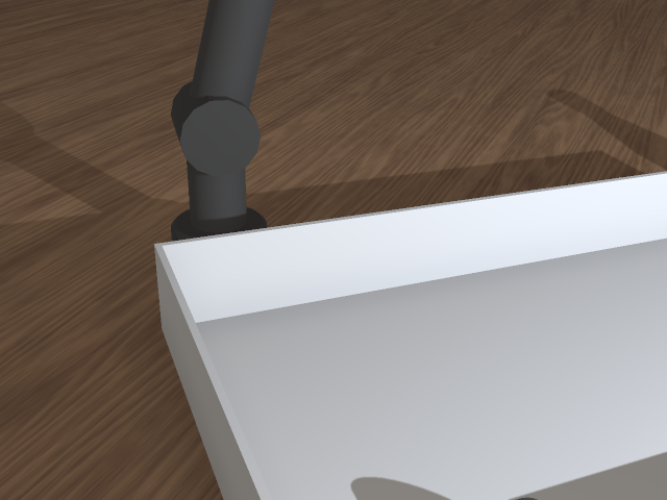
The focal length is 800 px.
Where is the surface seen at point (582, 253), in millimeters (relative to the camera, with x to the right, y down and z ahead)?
(238, 4, 760)

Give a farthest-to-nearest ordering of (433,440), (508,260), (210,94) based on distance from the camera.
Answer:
(508,260) > (210,94) > (433,440)

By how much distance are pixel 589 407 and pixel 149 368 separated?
315mm

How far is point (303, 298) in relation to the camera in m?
0.666

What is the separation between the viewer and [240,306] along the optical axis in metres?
0.647

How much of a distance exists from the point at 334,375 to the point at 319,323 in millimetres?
71

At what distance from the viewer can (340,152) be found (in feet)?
3.288

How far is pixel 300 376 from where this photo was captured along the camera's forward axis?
577 mm

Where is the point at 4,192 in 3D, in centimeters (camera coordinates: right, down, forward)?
(-35.2, -6.2, 86.8)

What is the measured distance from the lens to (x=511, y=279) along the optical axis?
71.2 centimetres

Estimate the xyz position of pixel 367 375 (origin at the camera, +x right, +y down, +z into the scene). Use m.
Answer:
(0.025, 0.091, 0.579)

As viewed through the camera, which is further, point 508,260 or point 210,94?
point 508,260

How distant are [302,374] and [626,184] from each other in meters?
0.372

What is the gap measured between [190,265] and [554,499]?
1.021ft

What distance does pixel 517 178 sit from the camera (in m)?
0.938

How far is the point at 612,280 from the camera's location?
0.714 m

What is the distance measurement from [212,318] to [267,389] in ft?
0.338

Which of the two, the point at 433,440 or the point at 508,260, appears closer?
the point at 433,440

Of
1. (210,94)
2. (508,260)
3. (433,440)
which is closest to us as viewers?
(433,440)

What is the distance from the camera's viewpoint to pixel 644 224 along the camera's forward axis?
0.775m

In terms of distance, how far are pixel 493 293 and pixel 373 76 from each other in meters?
0.725

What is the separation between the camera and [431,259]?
0.697 m
